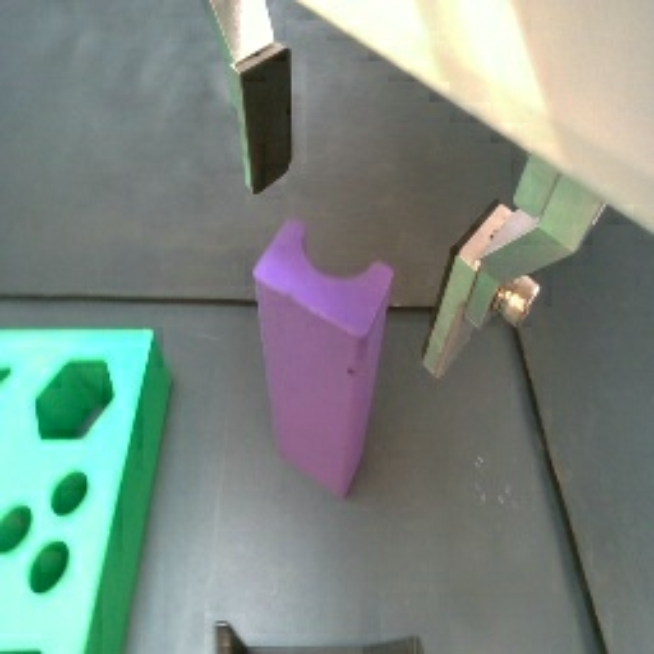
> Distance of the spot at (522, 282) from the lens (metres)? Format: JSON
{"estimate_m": 0.101}
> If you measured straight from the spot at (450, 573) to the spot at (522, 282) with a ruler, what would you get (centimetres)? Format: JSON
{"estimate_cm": 21.7}
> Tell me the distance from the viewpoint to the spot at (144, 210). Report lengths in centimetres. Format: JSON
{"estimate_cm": 35.7}
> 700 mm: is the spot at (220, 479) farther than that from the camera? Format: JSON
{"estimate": false}
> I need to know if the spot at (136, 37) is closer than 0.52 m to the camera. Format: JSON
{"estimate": true}
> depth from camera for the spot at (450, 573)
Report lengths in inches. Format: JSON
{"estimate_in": 10.6}
